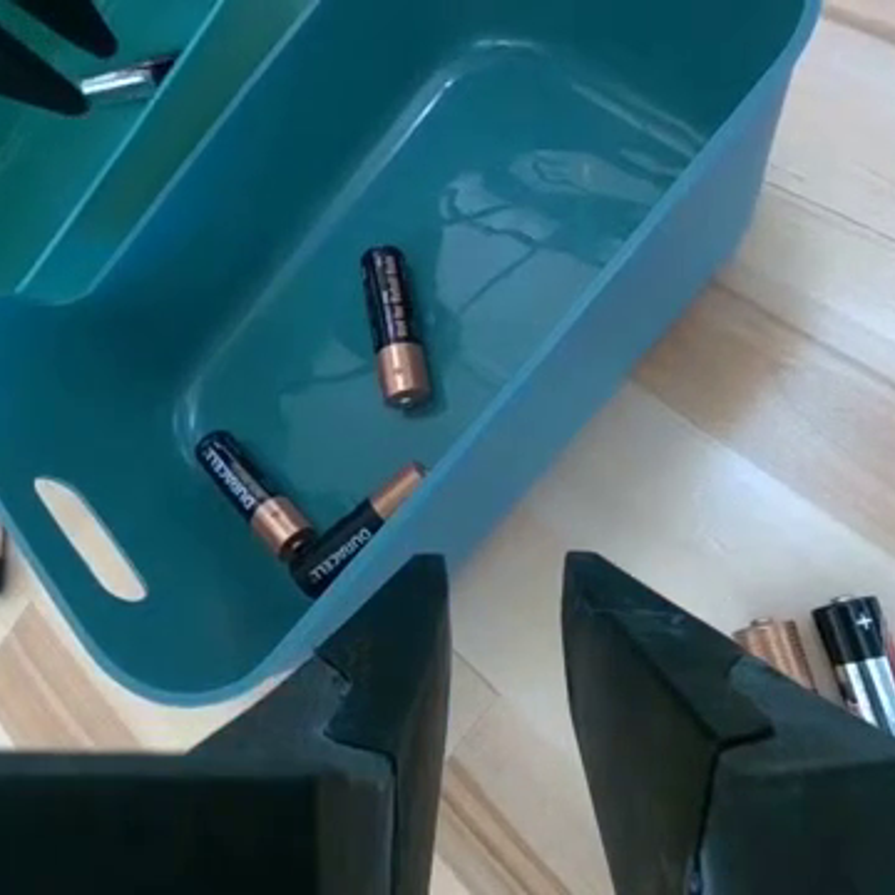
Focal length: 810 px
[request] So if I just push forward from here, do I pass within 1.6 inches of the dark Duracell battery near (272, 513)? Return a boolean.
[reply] false
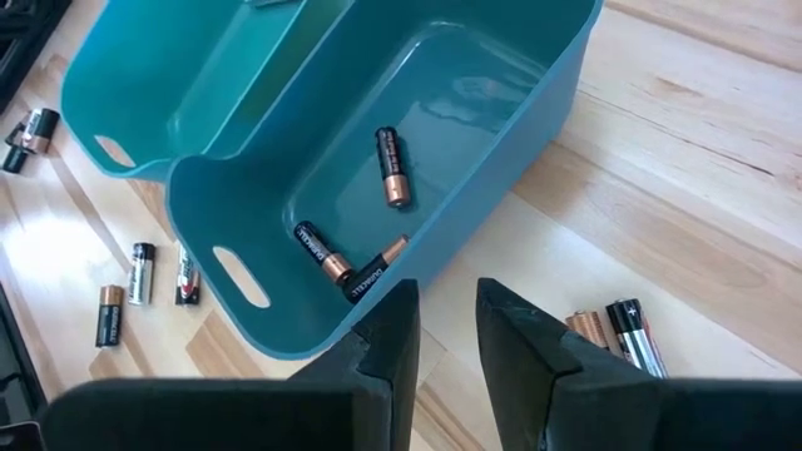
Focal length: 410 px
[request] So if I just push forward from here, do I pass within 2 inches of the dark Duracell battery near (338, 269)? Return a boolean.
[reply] false
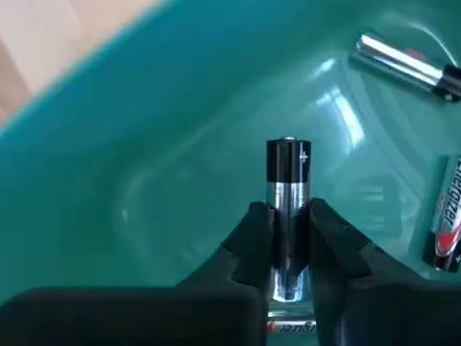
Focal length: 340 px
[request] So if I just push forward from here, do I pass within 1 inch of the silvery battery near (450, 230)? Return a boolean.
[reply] false
